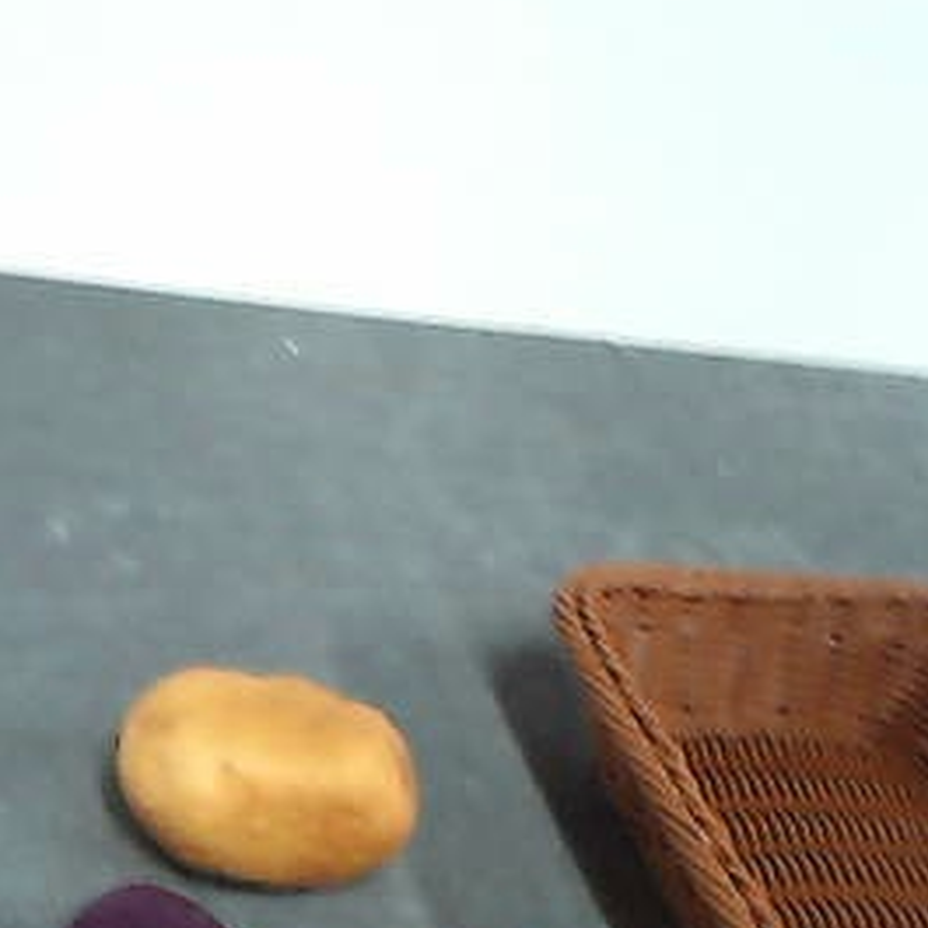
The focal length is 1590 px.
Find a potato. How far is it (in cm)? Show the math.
Location: (264, 779)
Endpoints: (115, 764), (418, 794)
Size in pixels = √((418 − 115)² + (794 − 764)²) = 304 px
Real size ≈ 9.0 cm
Depth = focal length × real size / size in pixels = 1590 × 9.0 / 304 = 47.1 cm
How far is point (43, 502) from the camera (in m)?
0.62
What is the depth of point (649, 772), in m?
0.48
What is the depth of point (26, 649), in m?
0.55
